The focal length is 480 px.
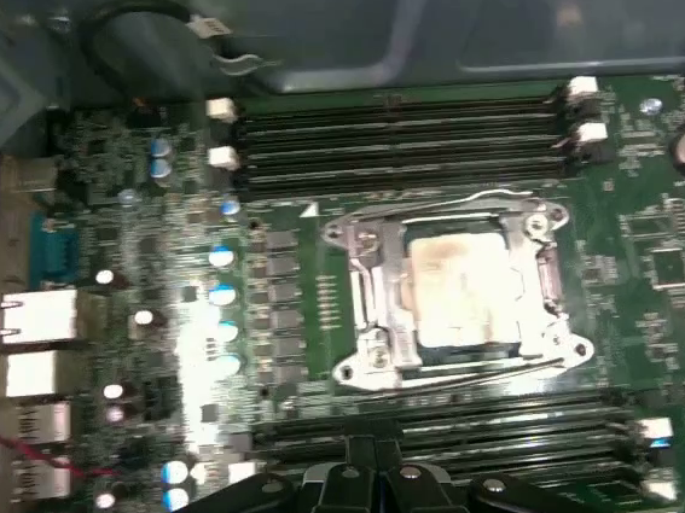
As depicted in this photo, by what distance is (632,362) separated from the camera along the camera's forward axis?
0.195 meters

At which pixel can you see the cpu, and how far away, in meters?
(459, 289), 0.189 meters

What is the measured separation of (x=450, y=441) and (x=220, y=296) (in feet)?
0.342

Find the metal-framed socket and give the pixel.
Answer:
[363, 305]

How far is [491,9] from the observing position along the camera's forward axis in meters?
0.170

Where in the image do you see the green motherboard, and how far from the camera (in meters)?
(140, 264), 0.193 meters

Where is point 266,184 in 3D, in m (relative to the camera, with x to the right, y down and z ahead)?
(-0.031, -0.030, 0.198)

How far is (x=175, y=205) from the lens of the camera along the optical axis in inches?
7.81

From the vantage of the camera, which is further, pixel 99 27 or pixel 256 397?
pixel 256 397

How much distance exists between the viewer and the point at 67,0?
0.478 feet

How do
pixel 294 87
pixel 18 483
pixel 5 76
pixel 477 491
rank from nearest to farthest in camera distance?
pixel 477 491
pixel 5 76
pixel 18 483
pixel 294 87

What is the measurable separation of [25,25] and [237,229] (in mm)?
96

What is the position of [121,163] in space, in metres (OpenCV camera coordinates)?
(-0.093, -0.039, 0.201)

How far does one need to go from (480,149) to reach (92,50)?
15.2cm

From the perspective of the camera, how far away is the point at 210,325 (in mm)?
189

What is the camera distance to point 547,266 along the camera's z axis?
194mm

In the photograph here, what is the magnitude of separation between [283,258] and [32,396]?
99 mm

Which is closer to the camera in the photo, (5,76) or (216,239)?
(5,76)

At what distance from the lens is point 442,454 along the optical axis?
18.2 centimetres

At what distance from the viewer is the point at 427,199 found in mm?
201
